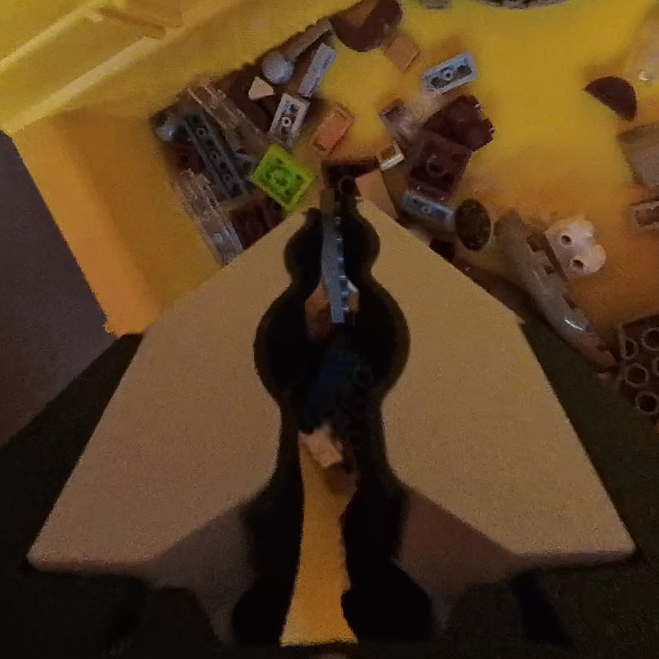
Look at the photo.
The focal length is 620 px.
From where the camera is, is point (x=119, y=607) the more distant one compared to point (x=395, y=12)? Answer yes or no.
no
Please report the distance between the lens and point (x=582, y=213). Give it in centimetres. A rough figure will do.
approx. 18 centimeters
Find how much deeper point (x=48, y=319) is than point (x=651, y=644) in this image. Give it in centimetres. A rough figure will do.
approx. 18 centimeters
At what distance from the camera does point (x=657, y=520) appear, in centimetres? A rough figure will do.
approx. 7 centimeters
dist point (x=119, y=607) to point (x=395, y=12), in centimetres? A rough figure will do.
approx. 16 centimeters
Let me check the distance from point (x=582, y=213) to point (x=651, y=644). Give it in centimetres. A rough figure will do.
approx. 14 centimeters
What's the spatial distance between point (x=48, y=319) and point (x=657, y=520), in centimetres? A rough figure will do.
approx. 23 centimeters
